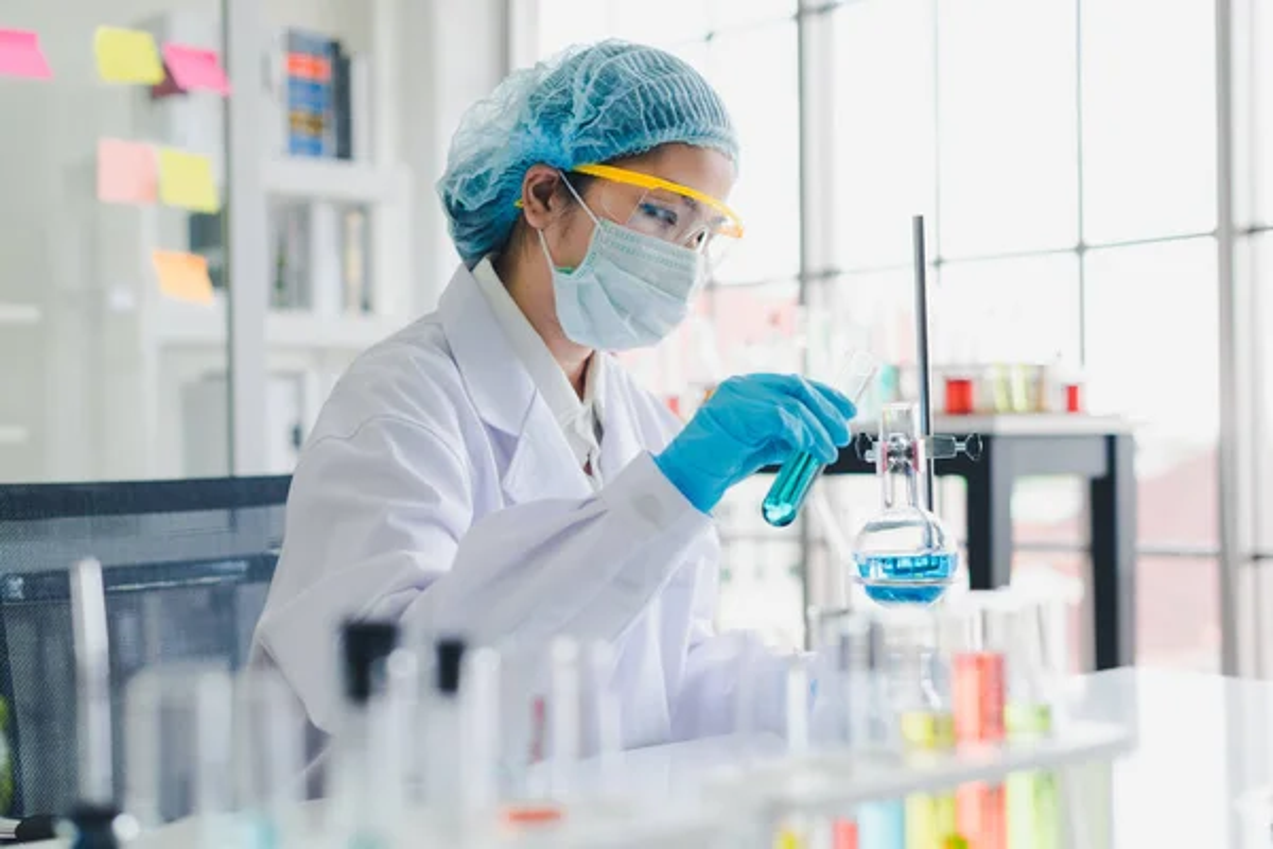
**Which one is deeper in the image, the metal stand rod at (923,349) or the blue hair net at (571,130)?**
The blue hair net is further.

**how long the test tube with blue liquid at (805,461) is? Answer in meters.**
I'd say 0.159 meters.

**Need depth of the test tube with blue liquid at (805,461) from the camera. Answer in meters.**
1.827 meters from the camera.

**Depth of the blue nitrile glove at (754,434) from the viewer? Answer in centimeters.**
That's 174.6 centimeters.

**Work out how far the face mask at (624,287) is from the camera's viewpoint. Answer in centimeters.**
Maybe 206.9 centimeters.

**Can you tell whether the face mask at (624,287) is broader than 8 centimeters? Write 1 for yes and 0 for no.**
1

